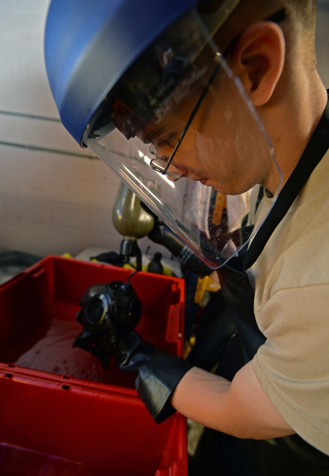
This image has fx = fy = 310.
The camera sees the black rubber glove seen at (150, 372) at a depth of 17 inches.
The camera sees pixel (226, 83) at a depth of 10 inches.
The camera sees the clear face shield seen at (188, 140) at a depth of 12 inches.
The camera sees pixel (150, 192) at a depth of 17 inches.
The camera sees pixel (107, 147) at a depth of 15 inches.
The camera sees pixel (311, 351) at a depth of 10 inches.
